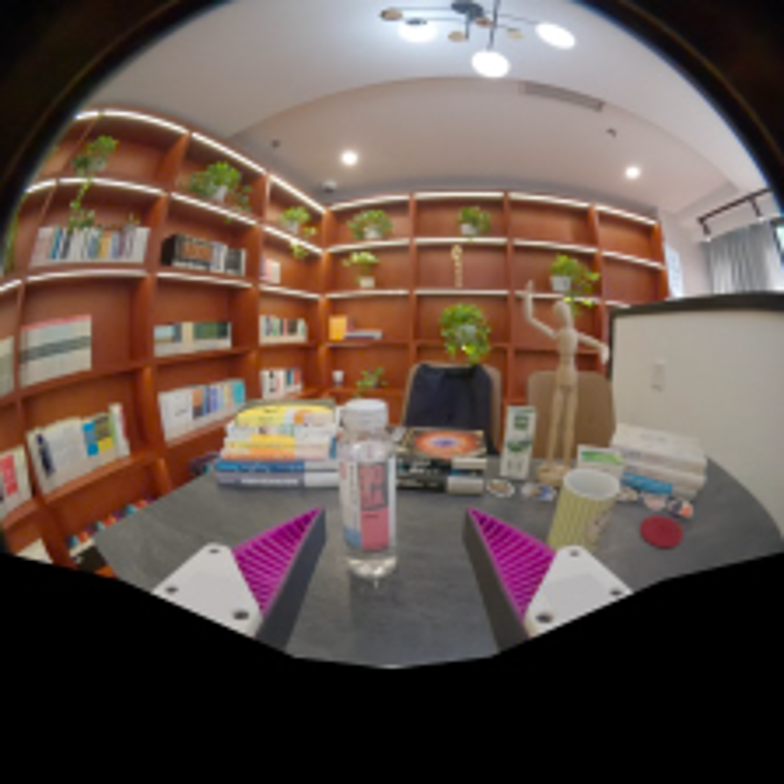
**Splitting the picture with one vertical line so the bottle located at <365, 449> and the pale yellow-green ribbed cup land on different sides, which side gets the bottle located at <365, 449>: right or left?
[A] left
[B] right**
[A]

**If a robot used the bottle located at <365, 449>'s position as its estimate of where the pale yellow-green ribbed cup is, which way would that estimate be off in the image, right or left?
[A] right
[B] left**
[B]

